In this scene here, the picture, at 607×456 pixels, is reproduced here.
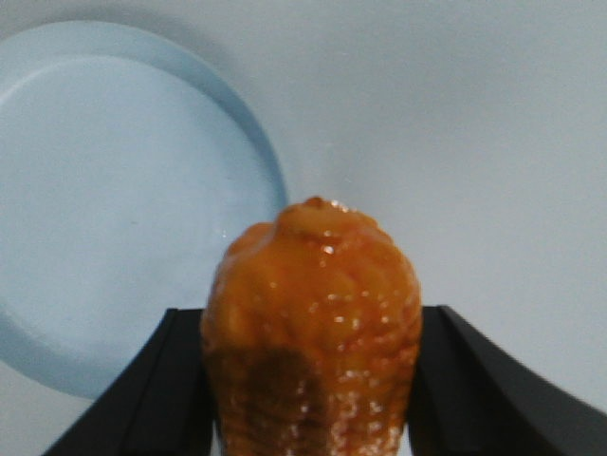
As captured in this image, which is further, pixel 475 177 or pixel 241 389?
pixel 475 177

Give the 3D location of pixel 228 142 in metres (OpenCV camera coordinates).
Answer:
(-0.037, -0.038, 0.237)

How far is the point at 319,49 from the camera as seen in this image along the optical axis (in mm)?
233

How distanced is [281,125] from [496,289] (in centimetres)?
14.2

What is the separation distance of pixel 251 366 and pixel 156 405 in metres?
0.017

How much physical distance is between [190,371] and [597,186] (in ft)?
0.773

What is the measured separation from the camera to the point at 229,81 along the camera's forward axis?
0.772 ft

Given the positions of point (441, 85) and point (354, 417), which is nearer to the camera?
point (354, 417)

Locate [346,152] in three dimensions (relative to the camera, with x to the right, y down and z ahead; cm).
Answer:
(2.4, -3.3, 23.9)

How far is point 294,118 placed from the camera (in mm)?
237

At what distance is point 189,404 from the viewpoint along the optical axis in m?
0.079

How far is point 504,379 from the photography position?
0.080m

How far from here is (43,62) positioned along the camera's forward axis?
0.768ft

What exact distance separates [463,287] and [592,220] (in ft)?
0.242

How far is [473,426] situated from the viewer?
0.256ft

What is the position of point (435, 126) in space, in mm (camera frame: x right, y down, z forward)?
(69, -46, 238)

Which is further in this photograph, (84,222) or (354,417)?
(84,222)

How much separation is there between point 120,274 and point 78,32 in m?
0.122

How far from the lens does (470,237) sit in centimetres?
24.5

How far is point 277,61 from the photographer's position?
23.4cm

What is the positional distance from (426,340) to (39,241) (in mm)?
219
